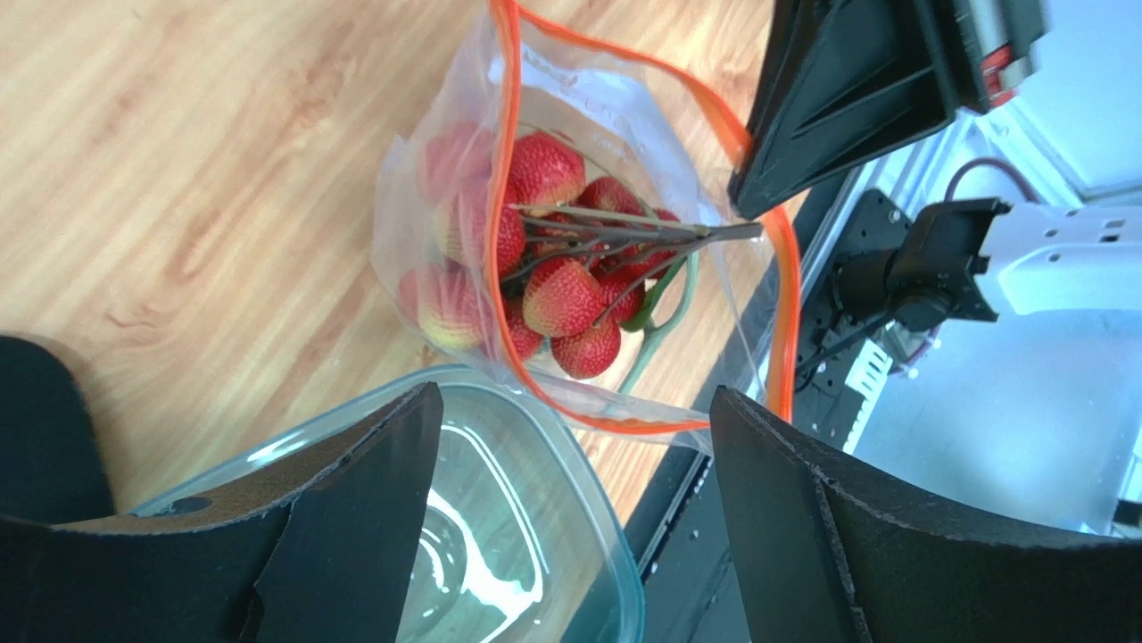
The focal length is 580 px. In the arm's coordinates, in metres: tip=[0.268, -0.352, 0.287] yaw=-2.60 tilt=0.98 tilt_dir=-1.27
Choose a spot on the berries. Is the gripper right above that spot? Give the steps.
Berries: at (556, 288)
Spot straight below the gripper: (447, 376)
Offset right in the image ≈ 0.024 m
Offset up in the image ≈ 0.043 m
Image right, in the arm's axes = (cos(yaw), sin(yaw)) = (cos(-2.60), sin(-2.60)) = (-0.857, -0.516)
Image up, in the arm's axes = (-sin(yaw), cos(yaw)) = (0.516, -0.857)
Move = offset right × image right + offset up × image up = 0.024 × (-0.857, -0.516) + 0.043 × (0.516, -0.857) = (0.002, -0.049) m
Target = tip + move = (0.268, -0.352) + (0.002, -0.049) = (0.270, -0.401) m
Length of the move = √(0.002² + (-0.049)²) = 0.049 m
Lined up (within 0.02 m)? 0.049 ≥ 0.02, so no
